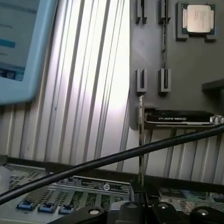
The distance from the camera to the black expansion card seen at (178, 117) is 11.7 inches.
Straight-line distance, point (183, 36) to the black expansion card seen at (178, 117): 5.6 inches.
Measured in 3D, the distance from point (77, 133) to point (1, 77) is 5.3 inches.
In this image, the depth of point (59, 115) is roughly 14.8 inches.
The camera sees point (137, 167) at a depth of 14.8 inches.
In camera coordinates, point (77, 133) has a depth of 14.8 inches.
Point (56, 114) lies at roughly 14.8 inches from the camera.
Relative to the camera, point (183, 36) sits at a depth of 14.1 inches.
